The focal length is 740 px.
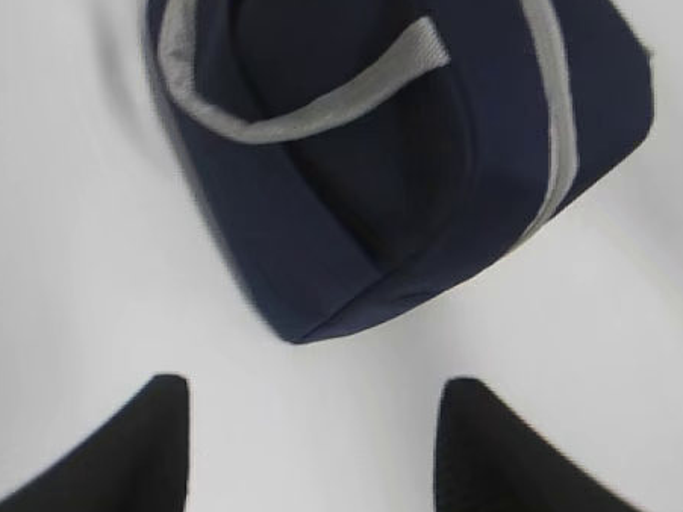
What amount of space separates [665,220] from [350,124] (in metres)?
0.348

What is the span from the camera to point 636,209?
0.572 meters

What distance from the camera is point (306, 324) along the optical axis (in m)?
0.415

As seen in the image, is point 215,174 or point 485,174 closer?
point 485,174

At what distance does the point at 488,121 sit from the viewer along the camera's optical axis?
0.293 meters

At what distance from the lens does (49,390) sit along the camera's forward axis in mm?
382

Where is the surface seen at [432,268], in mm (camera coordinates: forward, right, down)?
(342, 41, 6)

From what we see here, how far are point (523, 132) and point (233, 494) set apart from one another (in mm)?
242

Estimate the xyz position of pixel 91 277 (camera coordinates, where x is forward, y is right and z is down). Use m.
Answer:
(0.409, -0.139, 0.012)

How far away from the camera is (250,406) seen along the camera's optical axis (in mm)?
419

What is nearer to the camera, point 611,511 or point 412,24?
point 611,511

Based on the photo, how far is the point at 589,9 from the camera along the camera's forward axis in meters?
0.348

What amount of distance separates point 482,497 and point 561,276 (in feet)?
1.477

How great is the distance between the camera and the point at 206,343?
42.1 cm

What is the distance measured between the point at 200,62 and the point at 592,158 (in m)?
0.206

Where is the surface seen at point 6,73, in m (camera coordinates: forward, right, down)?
(0.428, -0.195, -0.106)

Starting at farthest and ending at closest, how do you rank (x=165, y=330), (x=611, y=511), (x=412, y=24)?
(x=165, y=330)
(x=412, y=24)
(x=611, y=511)

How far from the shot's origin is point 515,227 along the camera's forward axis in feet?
1.050

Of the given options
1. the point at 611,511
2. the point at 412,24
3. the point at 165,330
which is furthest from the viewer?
the point at 165,330

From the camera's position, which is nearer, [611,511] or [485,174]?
[611,511]

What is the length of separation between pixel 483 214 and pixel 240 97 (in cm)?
14.3

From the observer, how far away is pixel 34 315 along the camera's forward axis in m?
0.391

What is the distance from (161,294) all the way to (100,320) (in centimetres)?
3.6
